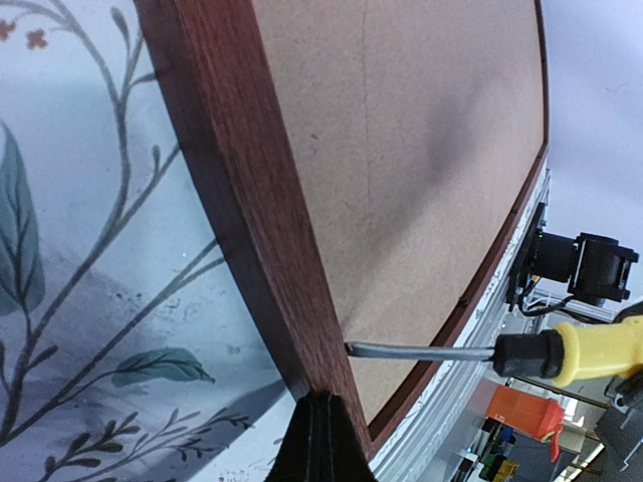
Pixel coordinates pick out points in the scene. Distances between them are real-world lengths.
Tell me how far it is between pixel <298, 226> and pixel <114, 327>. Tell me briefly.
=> They're about 4.4 centimetres apart.
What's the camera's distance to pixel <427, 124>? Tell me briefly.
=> It's roughly 11.7 centimetres from the lens.
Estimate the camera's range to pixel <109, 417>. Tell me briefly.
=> Around 5.9 centimetres.
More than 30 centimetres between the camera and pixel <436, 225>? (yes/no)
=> No
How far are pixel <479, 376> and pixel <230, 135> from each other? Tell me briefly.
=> Close to 39.9 centimetres.
